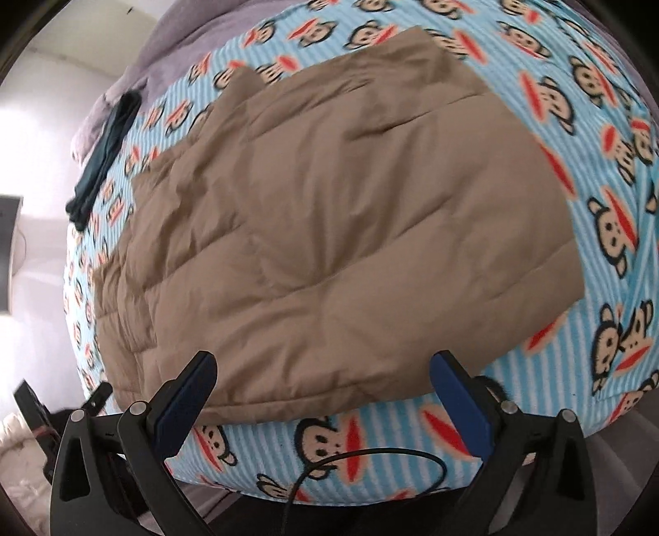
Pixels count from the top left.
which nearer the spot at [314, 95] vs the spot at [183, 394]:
The spot at [183, 394]
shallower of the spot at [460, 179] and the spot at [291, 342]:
The spot at [460, 179]
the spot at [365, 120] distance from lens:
5 inches
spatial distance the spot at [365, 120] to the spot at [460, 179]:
3 inches
